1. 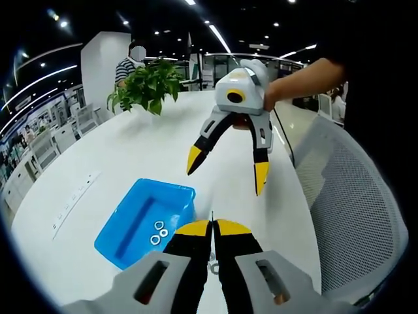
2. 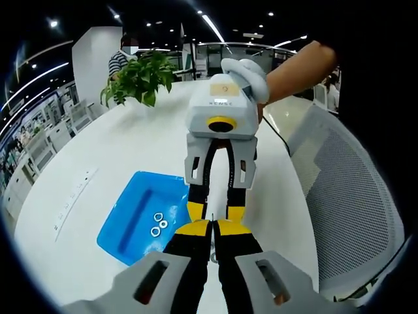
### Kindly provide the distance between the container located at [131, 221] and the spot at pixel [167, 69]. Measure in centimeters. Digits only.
61.4

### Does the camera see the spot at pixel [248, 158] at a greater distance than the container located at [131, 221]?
No

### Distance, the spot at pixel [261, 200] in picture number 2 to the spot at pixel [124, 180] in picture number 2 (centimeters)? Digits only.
32.4

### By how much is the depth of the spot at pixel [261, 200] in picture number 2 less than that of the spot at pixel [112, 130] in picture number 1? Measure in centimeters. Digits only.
41.1

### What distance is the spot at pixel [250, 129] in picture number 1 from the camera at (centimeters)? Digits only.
22.0

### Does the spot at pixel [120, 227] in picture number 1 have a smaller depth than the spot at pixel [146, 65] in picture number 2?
Yes

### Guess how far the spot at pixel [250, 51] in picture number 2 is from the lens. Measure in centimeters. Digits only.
435.6

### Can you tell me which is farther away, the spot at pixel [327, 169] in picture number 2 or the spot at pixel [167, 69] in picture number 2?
spot at pixel [167, 69] in picture number 2

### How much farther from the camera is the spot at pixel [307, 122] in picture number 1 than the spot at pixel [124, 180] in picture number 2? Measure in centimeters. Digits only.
268.4

